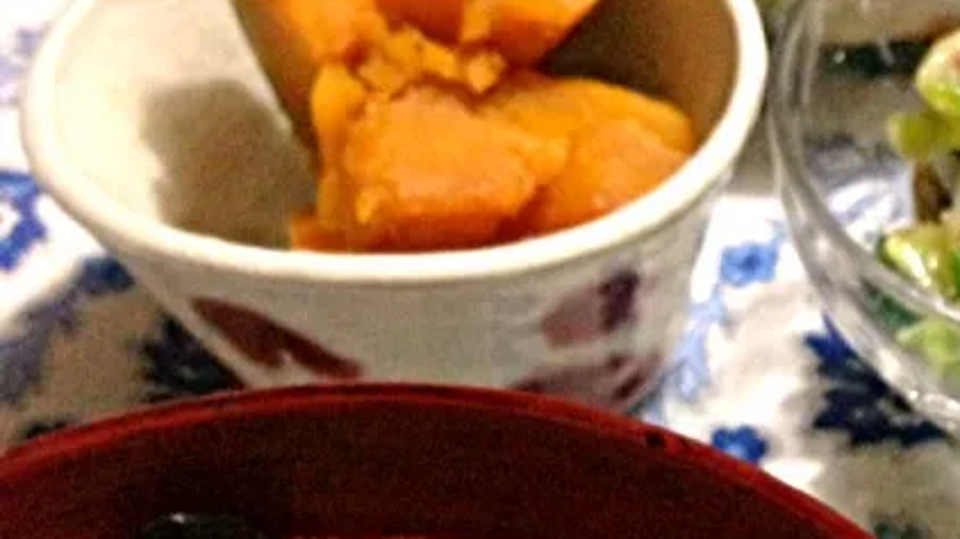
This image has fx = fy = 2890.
- the simmered kabocha pumpkin camera depth (mm): 413
- depth of the white ceramic bowl seen at column 433, row 312 (mm): 391
- the simmered kabocha pumpkin seen at column 437, row 30 / the spot at column 826, row 451 distance (mm): 88
- depth of the spot at column 826, row 451 (mm): 446
- the spot at column 381, row 196 depth (from camera) (mm): 390
- distance camera to the spot at column 528, row 60 (mm): 421
